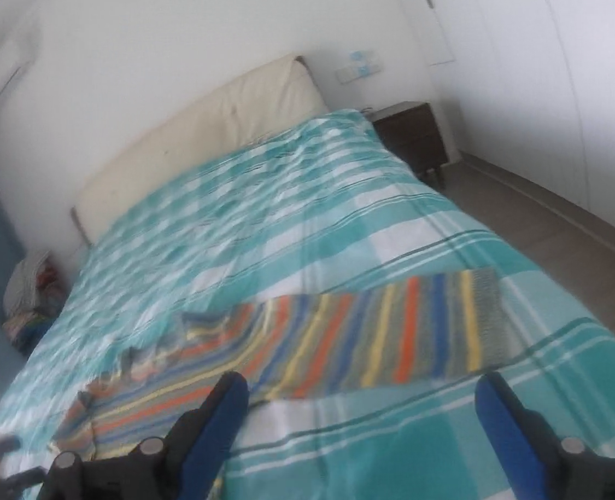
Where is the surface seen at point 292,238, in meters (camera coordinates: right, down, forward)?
(-0.026, -0.019, 0.581)

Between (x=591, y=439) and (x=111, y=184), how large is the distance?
217.6 centimetres

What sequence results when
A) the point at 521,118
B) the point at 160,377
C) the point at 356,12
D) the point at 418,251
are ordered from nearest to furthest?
1. the point at 418,251
2. the point at 160,377
3. the point at 521,118
4. the point at 356,12

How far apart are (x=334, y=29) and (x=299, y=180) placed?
1207mm

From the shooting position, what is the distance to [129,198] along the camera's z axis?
5.688 feet

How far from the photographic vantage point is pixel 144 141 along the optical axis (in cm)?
169.6

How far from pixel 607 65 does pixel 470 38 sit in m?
0.72

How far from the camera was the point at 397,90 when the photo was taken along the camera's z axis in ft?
5.66

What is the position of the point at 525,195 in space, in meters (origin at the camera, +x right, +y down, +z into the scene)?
(0.934, -0.267, 1.234)

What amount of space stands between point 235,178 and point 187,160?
0.41 m

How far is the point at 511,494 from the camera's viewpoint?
0.406 feet

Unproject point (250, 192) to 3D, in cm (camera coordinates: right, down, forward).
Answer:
(-21.6, -21.6, 123.6)

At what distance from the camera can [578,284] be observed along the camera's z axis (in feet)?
2.39

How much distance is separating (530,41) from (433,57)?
86.2 cm

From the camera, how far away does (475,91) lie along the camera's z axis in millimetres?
1279

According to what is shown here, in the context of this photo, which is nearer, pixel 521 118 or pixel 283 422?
pixel 283 422

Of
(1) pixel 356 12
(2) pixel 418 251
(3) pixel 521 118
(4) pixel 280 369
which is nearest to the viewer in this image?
(4) pixel 280 369

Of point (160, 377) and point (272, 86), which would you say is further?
point (272, 86)

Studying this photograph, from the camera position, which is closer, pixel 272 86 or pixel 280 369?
pixel 280 369

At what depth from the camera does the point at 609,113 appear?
1.828 feet

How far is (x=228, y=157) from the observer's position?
62.29 inches

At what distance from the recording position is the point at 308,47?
1.63 m

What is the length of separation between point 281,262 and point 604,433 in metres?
0.46
